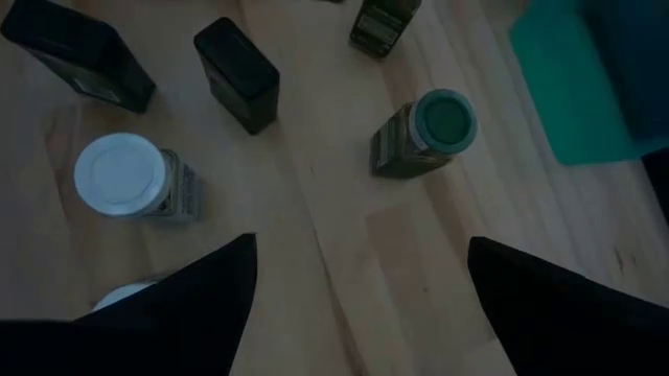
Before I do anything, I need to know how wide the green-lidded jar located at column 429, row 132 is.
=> It's about 0.050 m across.
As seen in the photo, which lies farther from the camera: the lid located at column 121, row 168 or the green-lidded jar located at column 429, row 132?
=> The green-lidded jar is more distant.
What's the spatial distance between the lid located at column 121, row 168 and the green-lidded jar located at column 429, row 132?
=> Roughly 0.181 m.
